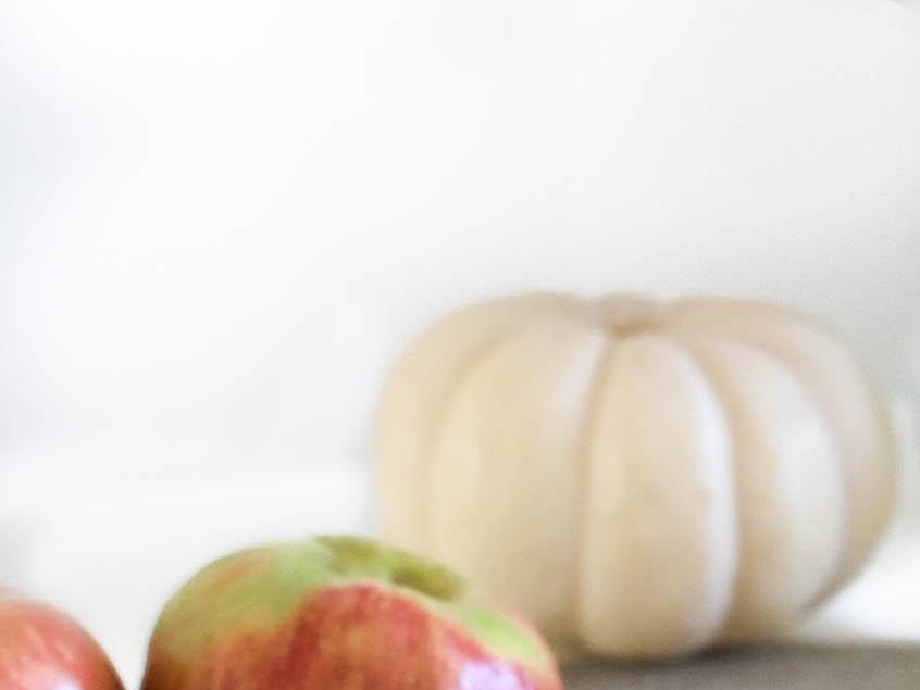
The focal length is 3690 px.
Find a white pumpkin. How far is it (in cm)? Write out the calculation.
Pixel: (637, 466)
Endpoints: (374, 437), (892, 491)
Size in pixels = sqrt((892 - 374)^2 + (491 - 437)^2) = 521 px
True size: about 11.9 cm
Depth = focal length * true size / size in pixels = 3690 * 11.9 / 521 = 84.3 cm
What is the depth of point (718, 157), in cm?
108.7
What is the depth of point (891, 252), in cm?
111.0
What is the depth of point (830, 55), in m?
1.08
